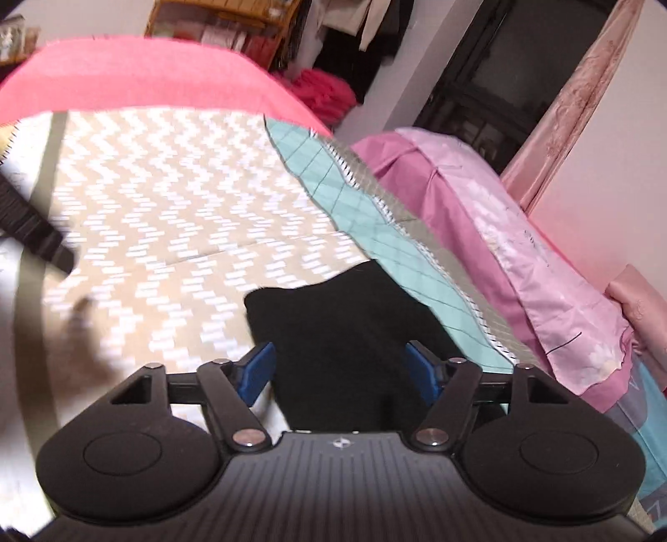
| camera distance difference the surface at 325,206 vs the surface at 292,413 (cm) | 16 |
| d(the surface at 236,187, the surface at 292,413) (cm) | 22 |
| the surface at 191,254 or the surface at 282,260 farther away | surface at 282,260 |
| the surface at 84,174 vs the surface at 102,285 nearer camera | surface at 102,285 |
